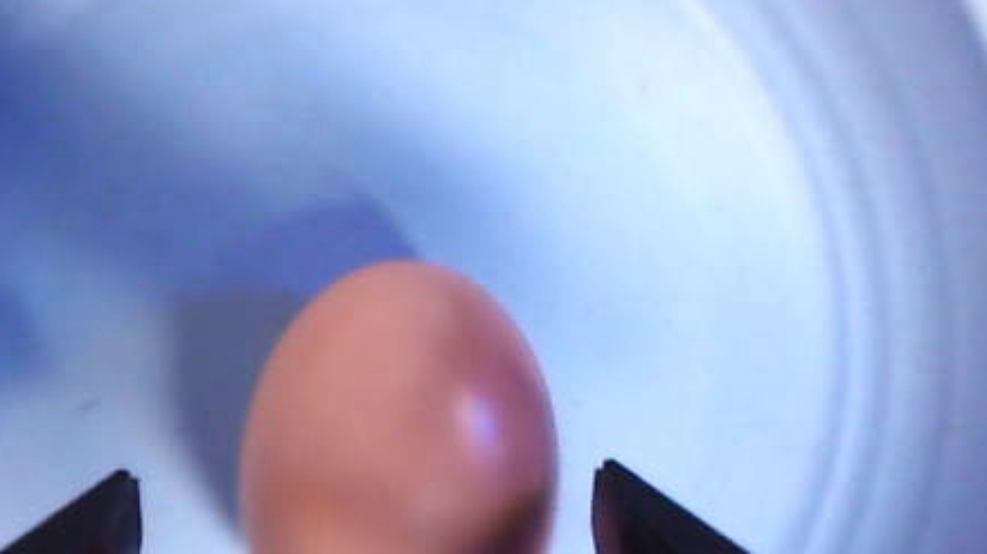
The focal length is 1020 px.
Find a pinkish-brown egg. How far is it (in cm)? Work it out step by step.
Pixel: (395, 478)
Endpoints: (242, 476), (553, 476)
Span in pixels = 553 - 242 = 311 px
True span ≈ 4.4 cm
Depth = focal length × true span / span in pixels = 1020 × 4.4 / 311 = 14.4 cm
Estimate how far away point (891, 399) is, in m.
0.176
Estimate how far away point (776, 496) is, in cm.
17.7
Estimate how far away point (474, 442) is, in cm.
13.7
